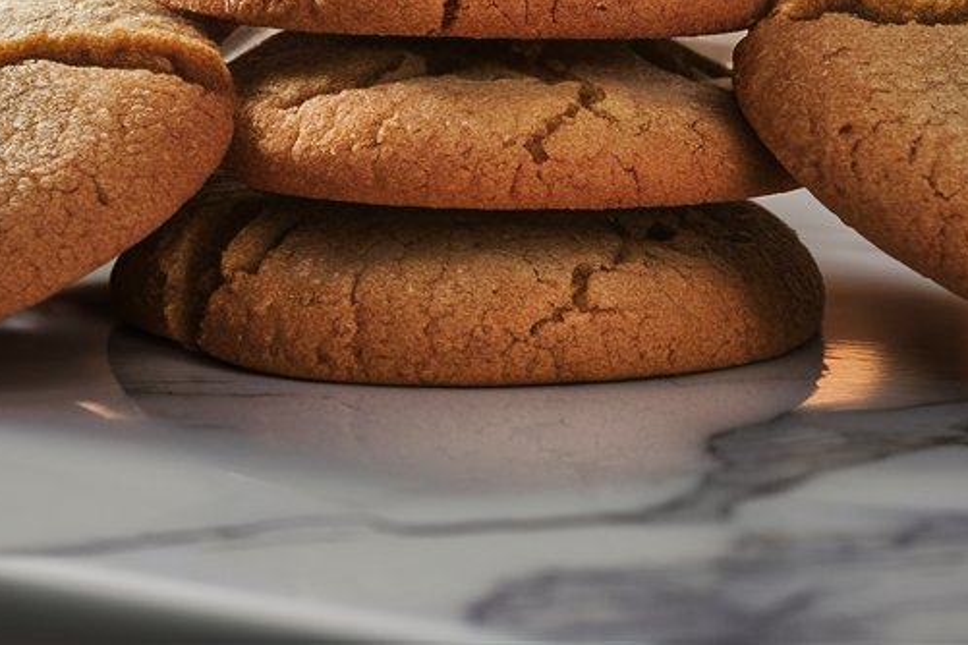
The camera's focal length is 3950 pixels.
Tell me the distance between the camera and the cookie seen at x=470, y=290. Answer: 43.5 cm
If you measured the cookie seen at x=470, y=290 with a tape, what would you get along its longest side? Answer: 7.9 cm
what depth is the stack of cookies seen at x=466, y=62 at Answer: 44.6 cm
